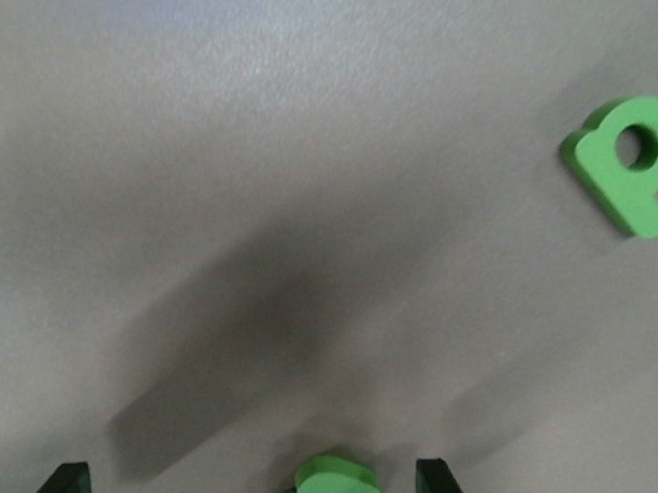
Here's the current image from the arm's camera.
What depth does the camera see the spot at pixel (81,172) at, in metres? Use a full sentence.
Measured from the camera, the spot at pixel (81,172) is 0.128 metres away.
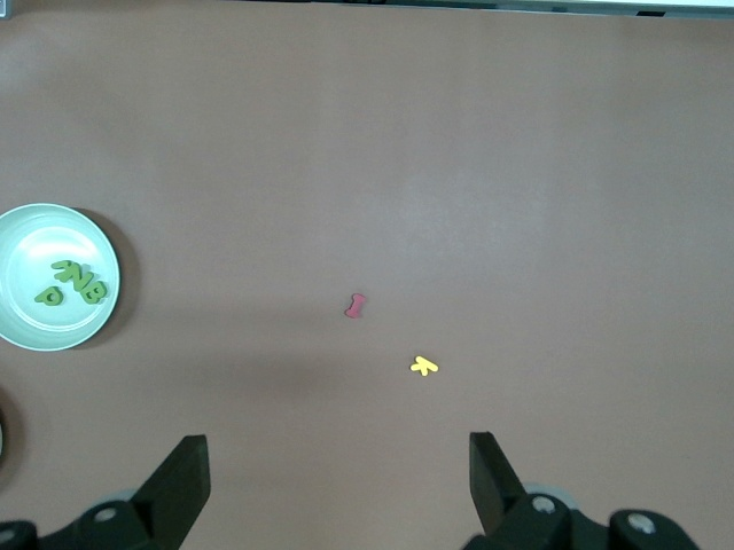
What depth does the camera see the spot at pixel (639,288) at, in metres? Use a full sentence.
Measured from the camera, the spot at pixel (639,288) is 0.612 metres away.
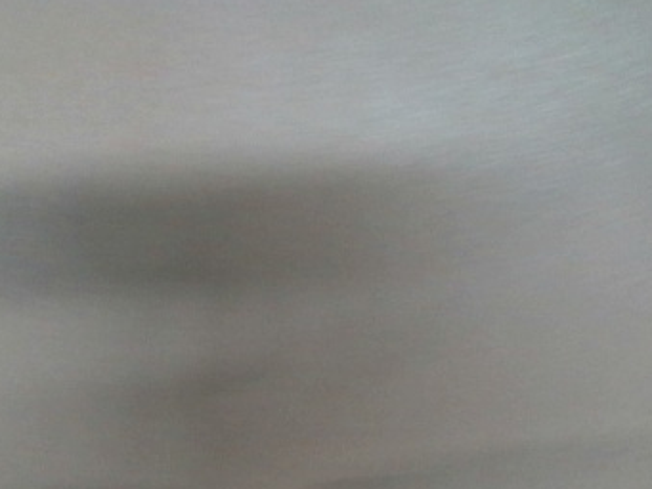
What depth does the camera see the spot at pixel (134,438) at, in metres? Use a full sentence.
Measured from the camera, the spot at pixel (134,438) is 0.178 metres away.
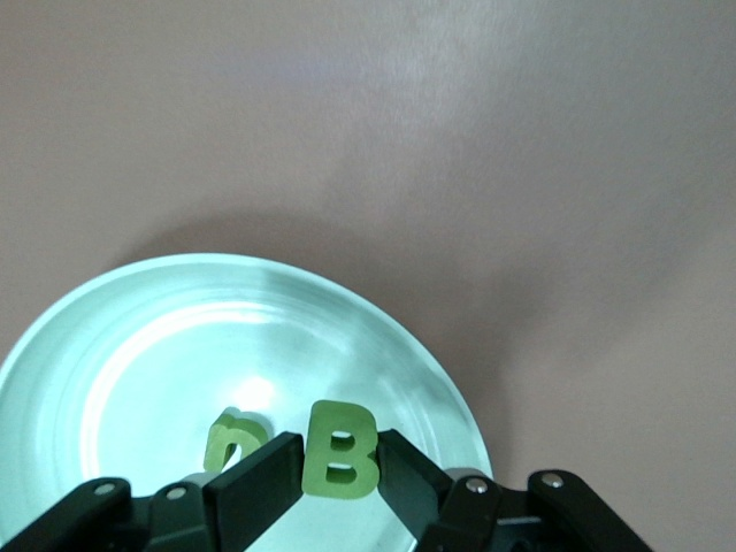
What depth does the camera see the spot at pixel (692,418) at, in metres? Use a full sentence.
Measured from the camera, the spot at pixel (692,418) is 0.166 metres away.
